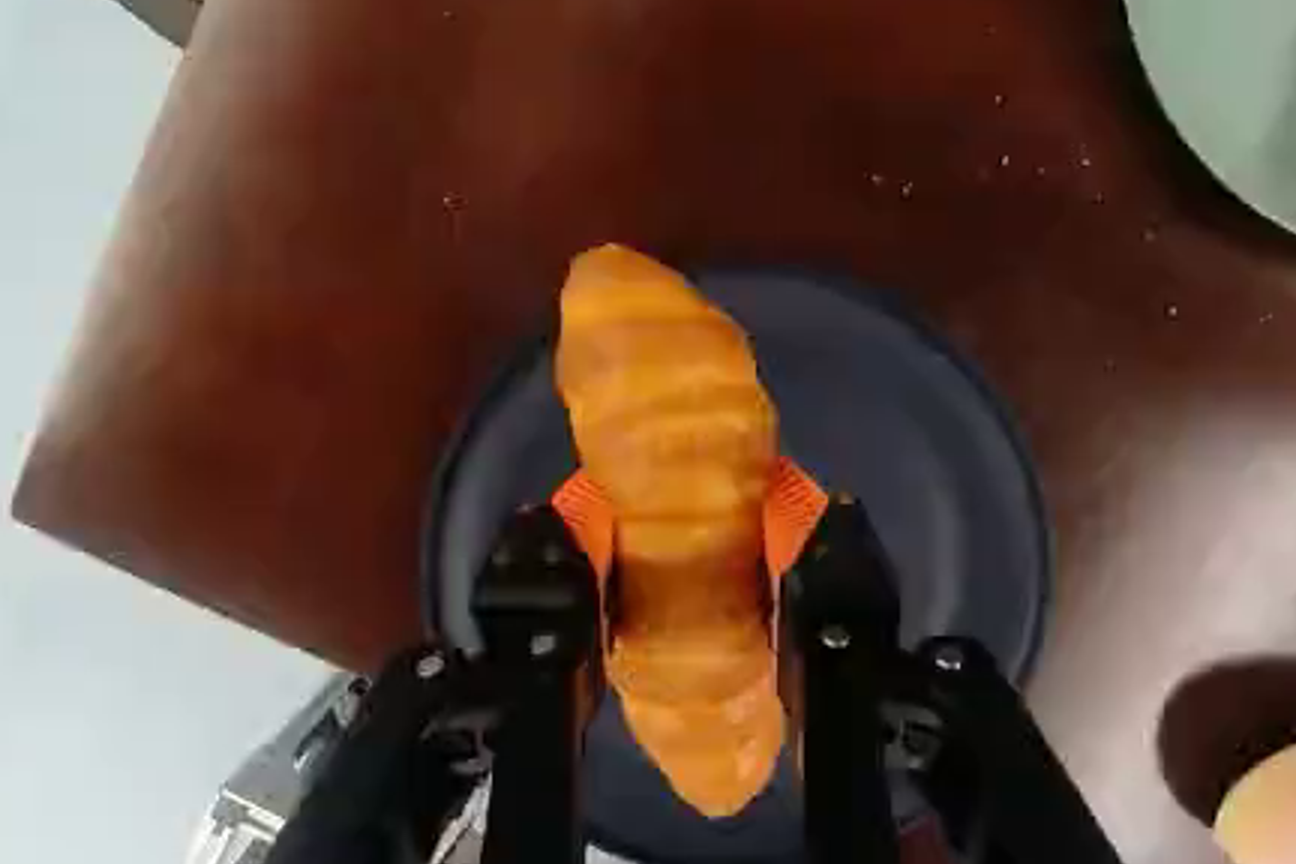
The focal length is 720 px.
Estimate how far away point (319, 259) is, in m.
0.297
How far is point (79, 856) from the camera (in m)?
1.088
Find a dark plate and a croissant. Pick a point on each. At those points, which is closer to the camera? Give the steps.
Dark plate: at (961, 487), depth: about 29.4 cm
Croissant: at (679, 427), depth: about 15.1 cm
Depths: 15.1 < 29.4
Answer: croissant
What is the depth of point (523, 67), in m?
0.291
